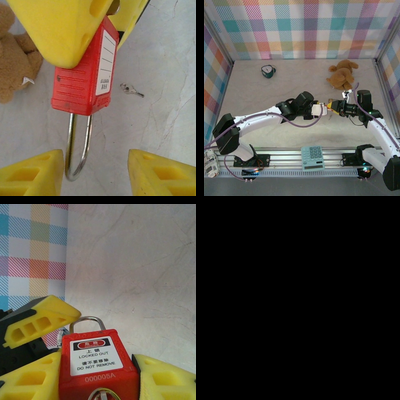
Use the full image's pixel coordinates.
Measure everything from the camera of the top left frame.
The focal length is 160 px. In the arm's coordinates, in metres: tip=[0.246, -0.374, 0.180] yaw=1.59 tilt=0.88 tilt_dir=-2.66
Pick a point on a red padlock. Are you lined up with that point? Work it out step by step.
Red padlock: pixel (82, 83)
Spot straight below the gripper: (149, 152)
Gap right in the image ≈ 0.012 m, after correcting for the viewing angle (in raw pixels, the point is left of the landing spot)
Gap up in the image ≈ 0.033 m
Image right, in the arm's axes = (cos(yaw), sin(yaw)) = (cos(1.59), sin(1.59)) = (-0.019, 1.000)
Image up, in the arm's axes = (-sin(yaw), cos(yaw)) = (-1.000, -0.019)
Move = gap right * image right + gap up * image up = 0.012 * (-0.019, 1.000) + 0.033 * (-1.000, -0.019) = (-0.033, 0.011) m
New position = tip + move = (0.246, -0.374) + (-0.033, 0.011) = (0.213, -0.363) m
Distance to move = sqrt((-0.033)^2 + 0.011^2) = 0.035 m
Lined up (within 0.02 m)? 0.035 >= 0.02, so no
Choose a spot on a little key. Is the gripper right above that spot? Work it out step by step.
Little key: pixel (132, 89)
Spot straight below the gripper: (149, 152)
Gap right in the image ≈ -0.017 m
Gap up in the image ≈ 0.095 m
Image right, in the arm's axes = (cos(yaw), sin(yaw)) = (cos(1.59), sin(1.59)) = (-0.019, 1.000)
Image up, in the arm's axes = (-sin(yaw), cos(yaw)) = (-1.000, -0.019)
Move = gap right * image right + gap up * image up = -0.017 * (-0.019, 1.000) + 0.095 * (-1.000, -0.019) = (-0.095, -0.019) m
New position = tip + move = (0.246, -0.374) + (-0.095, -0.019) = (0.151, -0.393) m
Distance to move = sqrt((-0.095)^2 + (-0.019)^2) = 0.097 m
Lined up (within 0.02 m)? 0.097 >= 0.02, so no
